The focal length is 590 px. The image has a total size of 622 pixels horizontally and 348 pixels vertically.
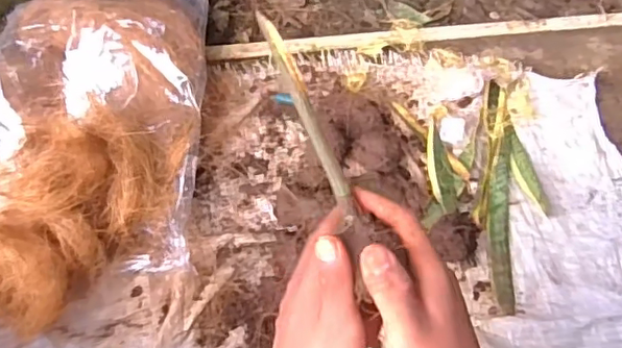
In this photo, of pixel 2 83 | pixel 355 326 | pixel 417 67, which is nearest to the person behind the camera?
pixel 355 326

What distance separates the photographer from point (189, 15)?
0.842m

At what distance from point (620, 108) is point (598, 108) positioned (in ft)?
0.139

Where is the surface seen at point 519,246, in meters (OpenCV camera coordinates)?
(0.271, 0.093, 0.790)

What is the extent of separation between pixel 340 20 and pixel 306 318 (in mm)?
639

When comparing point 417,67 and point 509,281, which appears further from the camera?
point 417,67

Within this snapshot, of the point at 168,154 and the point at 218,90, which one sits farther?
the point at 218,90

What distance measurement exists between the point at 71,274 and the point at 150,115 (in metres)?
0.226

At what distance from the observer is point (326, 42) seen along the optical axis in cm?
89.2

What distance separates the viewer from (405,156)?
0.838 m

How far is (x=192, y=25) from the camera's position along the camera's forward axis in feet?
2.730

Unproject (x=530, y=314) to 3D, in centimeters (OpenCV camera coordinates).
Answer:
(27.0, 17.1, 75.3)

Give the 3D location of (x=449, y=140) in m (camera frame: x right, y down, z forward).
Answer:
(0.196, -0.049, 0.844)

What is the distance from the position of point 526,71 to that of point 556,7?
0.457ft

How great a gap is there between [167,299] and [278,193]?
19.4 centimetres

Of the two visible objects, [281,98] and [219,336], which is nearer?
[219,336]

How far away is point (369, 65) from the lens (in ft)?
2.910

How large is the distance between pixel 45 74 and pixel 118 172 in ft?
0.720

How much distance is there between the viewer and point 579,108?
0.868 metres

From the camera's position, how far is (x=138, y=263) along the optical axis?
74.8cm

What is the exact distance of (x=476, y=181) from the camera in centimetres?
81.8

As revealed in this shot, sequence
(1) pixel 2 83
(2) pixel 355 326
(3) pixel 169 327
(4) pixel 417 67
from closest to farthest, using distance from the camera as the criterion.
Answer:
(2) pixel 355 326 < (3) pixel 169 327 < (1) pixel 2 83 < (4) pixel 417 67

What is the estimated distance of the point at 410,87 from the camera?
2.895 ft
